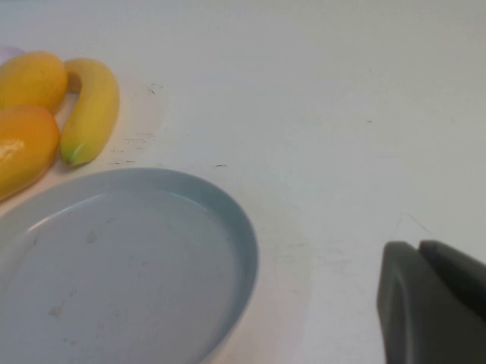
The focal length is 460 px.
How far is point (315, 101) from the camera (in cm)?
41.3
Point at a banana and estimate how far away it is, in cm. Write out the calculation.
Location: (93, 110)
Edge pixels: (70, 112), (117, 114)
Size in pixels = sqrt((117 - 70)^2 + (114 - 112)^2) = 47 px
Physical size ≈ 3.7 cm
Depth = focal length * physical size / size in pixels = 460 * 3.7 / 47 = 36.2 cm
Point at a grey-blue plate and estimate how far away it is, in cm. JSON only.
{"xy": [247, 251], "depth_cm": 27.7}
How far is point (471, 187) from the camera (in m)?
0.314
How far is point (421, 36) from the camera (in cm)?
49.8
